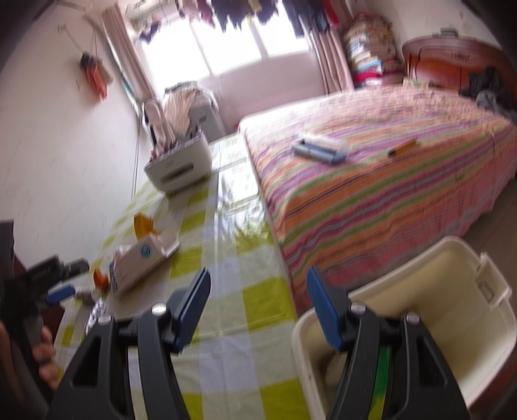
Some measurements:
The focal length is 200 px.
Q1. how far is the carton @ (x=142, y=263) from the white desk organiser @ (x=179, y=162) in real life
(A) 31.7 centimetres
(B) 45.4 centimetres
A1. (A)

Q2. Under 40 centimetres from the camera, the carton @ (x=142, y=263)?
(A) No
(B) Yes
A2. (B)

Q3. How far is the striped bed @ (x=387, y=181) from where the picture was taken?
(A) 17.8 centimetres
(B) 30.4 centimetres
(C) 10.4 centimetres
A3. (B)

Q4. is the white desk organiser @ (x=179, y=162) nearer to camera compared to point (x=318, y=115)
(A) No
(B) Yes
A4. (B)

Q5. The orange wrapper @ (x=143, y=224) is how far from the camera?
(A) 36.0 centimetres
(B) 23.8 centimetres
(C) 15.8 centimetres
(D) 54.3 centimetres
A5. (A)

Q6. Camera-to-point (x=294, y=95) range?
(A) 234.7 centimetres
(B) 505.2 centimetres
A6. (A)

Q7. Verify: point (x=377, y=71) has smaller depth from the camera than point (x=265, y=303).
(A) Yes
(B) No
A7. (B)

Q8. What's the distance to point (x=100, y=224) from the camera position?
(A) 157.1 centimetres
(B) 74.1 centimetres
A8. (B)

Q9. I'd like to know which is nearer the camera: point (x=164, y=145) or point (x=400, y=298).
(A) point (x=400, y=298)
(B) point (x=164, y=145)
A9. (A)

